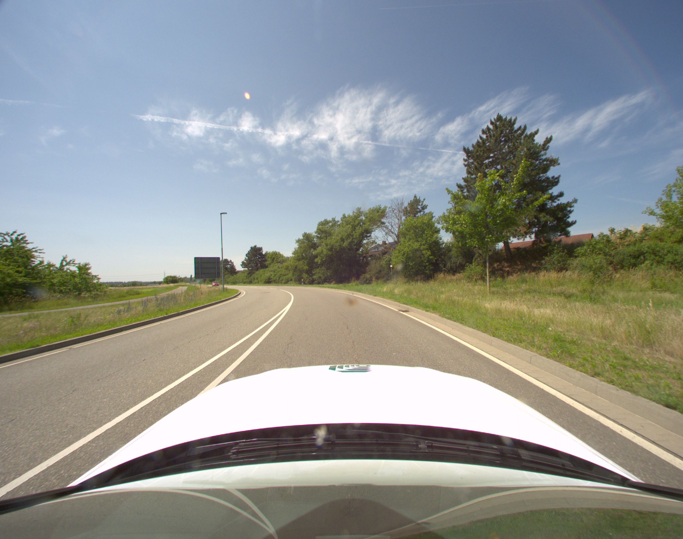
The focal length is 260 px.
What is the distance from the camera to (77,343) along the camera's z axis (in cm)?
699

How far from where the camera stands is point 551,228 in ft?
60.9

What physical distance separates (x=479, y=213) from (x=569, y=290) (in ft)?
15.9

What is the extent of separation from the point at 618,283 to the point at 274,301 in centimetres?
1753

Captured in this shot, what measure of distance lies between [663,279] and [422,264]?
14596 millimetres

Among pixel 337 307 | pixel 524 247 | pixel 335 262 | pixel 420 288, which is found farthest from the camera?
pixel 335 262

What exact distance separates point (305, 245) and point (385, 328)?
39559 millimetres

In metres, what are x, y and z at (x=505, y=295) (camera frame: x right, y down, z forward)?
(6.25, 1.06, 10.05)

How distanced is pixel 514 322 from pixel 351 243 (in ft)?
104

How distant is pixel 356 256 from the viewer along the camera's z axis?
3989cm

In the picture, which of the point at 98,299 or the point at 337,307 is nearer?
the point at 337,307

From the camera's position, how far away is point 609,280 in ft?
41.7

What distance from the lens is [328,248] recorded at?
121 feet

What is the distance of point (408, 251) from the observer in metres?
24.1

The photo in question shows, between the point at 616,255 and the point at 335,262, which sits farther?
the point at 335,262

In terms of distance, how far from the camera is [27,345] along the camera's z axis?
20.3 feet

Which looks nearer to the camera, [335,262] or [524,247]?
[524,247]

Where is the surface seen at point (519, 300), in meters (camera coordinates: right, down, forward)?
(5.44, 1.00, 8.02)

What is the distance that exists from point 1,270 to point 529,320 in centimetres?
3397

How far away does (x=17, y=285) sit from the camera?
22709 mm

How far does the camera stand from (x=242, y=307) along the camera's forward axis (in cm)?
1326

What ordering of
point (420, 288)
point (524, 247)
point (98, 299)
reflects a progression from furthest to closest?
1. point (98, 299)
2. point (524, 247)
3. point (420, 288)

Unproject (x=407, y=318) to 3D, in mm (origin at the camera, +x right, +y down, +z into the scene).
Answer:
(1972, 1594, 8257)
